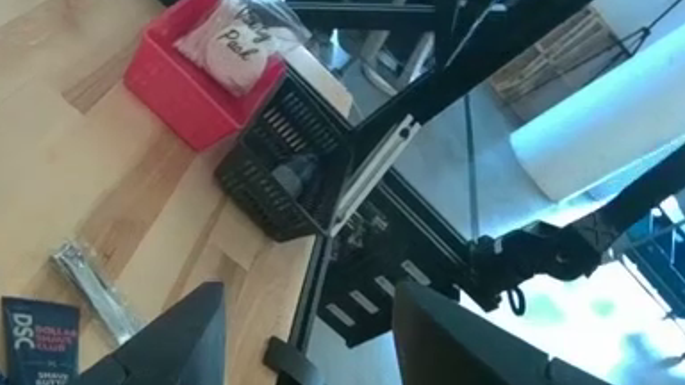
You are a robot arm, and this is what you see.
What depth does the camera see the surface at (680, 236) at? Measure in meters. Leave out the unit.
4.25
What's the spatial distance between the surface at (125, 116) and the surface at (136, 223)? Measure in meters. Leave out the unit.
0.10
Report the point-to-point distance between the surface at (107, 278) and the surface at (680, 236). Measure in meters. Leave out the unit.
4.61
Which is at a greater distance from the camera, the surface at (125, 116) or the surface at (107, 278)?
surface at (125, 116)
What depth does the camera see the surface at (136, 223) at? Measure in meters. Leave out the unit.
0.40
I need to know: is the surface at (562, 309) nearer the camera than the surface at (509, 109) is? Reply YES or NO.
YES
